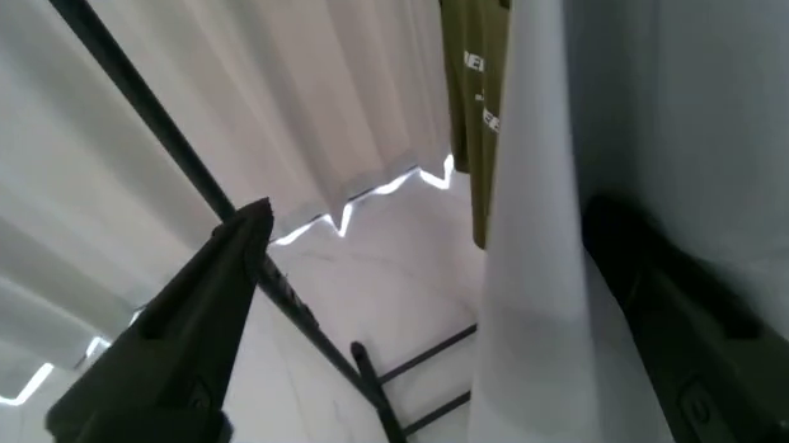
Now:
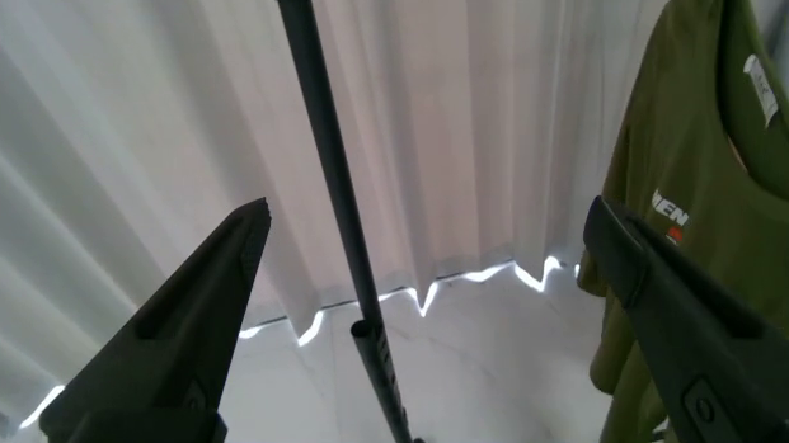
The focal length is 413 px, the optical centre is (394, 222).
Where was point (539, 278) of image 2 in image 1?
[442, 177]
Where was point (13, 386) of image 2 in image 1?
out of view
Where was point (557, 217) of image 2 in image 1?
[445, 116]
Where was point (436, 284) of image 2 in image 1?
[349, 206]
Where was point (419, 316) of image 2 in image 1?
[339, 238]
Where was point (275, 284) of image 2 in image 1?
[184, 240]
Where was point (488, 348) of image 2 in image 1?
[405, 250]
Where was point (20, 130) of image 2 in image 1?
out of view
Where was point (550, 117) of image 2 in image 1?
[413, 15]
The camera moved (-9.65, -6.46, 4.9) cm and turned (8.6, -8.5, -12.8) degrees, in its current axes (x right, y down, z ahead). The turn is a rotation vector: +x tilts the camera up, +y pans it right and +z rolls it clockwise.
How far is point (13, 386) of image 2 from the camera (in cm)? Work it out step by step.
Match in image 1: out of view, so can't triangulate
Estimated depth ≈ 124.0 cm
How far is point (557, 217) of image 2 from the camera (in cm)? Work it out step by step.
Match in image 1: (445, 116)
Lens distortion: small
Without the rotation = (445, 116) rotated by (-8.6, 8.5, 12.8) degrees = (522, 198)
Shift in x = 522 - 557 = -35 px
Pixels from centre = 522 - 394 = 128 px
Depth = (focal length · move right - pixels from centre · move ahead) / shift = (413 · (-9.65) - 128 · 4.9) / (-35) = (-3985.45 - 627.2) / (-35) = -4612.65 / (-35) = 131.8 cm
